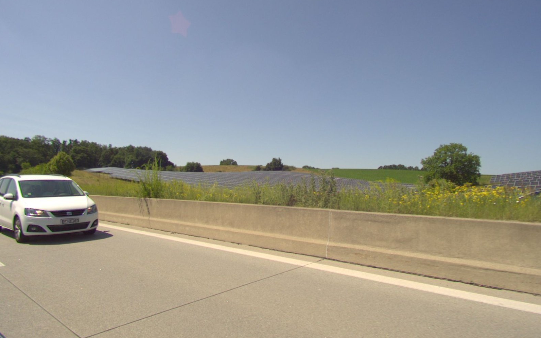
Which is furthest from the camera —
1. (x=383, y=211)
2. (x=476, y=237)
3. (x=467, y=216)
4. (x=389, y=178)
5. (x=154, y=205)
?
(x=154, y=205)

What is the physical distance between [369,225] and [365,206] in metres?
1.00

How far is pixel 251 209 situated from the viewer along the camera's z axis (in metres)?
7.93

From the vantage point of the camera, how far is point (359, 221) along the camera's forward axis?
6.06 m

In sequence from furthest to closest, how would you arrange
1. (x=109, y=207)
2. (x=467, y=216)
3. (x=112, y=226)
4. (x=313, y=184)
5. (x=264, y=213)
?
(x=109, y=207) > (x=112, y=226) > (x=313, y=184) > (x=264, y=213) > (x=467, y=216)

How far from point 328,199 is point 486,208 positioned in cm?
277

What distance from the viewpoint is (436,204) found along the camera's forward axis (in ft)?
20.8

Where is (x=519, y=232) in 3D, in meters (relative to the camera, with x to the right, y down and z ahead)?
(3.35, 0.84, 4.56)

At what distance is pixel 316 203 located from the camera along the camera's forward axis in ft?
24.0

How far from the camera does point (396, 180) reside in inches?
336

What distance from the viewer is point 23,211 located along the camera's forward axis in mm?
11436

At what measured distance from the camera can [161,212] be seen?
10.4 meters

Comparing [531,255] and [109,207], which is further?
[109,207]

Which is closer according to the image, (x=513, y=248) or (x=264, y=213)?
(x=513, y=248)

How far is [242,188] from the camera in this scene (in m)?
11.4

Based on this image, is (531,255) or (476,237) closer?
(531,255)

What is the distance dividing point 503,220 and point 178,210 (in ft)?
25.8

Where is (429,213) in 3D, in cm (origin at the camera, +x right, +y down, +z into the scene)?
(267, 73, 568)

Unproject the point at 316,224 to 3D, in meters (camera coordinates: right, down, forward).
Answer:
(0.91, 1.05, 6.66)

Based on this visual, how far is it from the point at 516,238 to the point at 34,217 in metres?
13.6

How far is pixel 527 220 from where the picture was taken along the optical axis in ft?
15.9

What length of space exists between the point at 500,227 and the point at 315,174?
5.34 meters

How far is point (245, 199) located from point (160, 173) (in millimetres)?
3708
